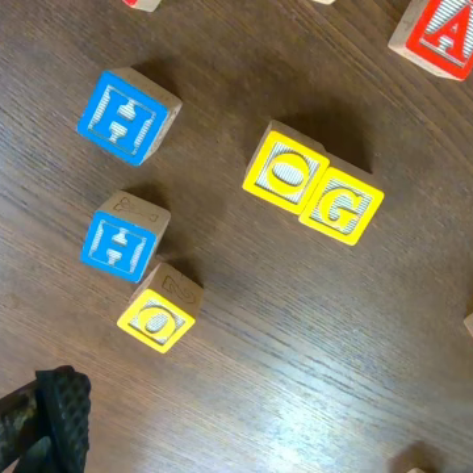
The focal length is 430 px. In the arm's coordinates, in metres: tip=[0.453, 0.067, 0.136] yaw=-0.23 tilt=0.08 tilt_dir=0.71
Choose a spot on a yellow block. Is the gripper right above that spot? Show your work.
Yellow block: pixel (343, 204)
Going straight down, the gripper lands at: (286, 215)
Offset right in the image ≈ 0.027 m
Offset up in the image ≈ 0.005 m
Image right, in the arm's axes = (cos(yaw), sin(yaw)) = (cos(-0.23), sin(-0.23)) = (0.974, -0.228)
Image up, in the arm's axes = (-sin(yaw), cos(yaw)) = (0.228, 0.974)
Move = offset right × image right + offset up × image up = 0.027 × (0.974, -0.228) + 0.005 × (0.228, 0.974) = (0.027, -0.001) m
Target = tip + move = (0.453, 0.067) + (0.027, -0.001) = (0.480, 0.066) m
Distance to move = √(0.027² + (-0.001)²) = 0.027 m
Lined up (within 0.02 m)? 0.027 ≥ 0.02, so no
